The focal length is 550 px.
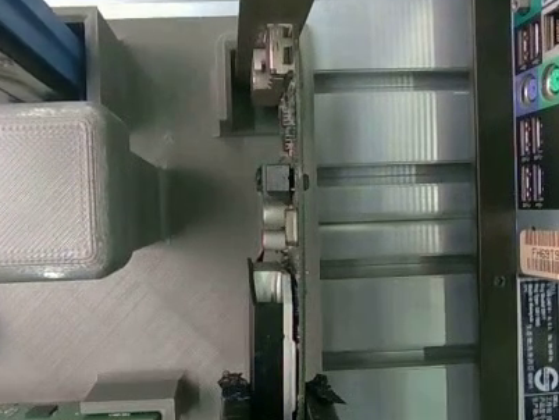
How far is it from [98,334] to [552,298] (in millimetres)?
188

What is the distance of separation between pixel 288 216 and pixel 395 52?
4.84 inches

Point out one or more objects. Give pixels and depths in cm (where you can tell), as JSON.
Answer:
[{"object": "grey printed block", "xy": [29, 188]}, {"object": "gpu", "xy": [274, 309], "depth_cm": 14.5}, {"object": "grey holder tray", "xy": [155, 335], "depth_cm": 22.6}]

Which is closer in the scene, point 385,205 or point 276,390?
point 276,390

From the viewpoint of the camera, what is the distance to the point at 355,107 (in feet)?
0.782

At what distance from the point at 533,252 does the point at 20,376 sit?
0.213 metres

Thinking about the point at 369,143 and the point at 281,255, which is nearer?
the point at 281,255

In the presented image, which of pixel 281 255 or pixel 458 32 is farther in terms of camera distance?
pixel 458 32

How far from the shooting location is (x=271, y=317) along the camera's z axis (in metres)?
0.145

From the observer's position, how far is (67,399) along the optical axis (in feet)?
0.725

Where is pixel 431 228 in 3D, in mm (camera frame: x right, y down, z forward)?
(66, 8, 241)

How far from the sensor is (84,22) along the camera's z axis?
18.8 centimetres

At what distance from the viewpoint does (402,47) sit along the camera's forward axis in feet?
0.787

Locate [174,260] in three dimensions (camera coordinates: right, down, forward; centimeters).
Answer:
(-4.4, 2.1, 22.7)

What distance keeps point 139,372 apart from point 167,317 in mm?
26

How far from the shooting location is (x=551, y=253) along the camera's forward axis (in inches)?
7.97

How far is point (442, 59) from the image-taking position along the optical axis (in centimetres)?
24.1

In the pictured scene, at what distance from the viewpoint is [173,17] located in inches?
9.00
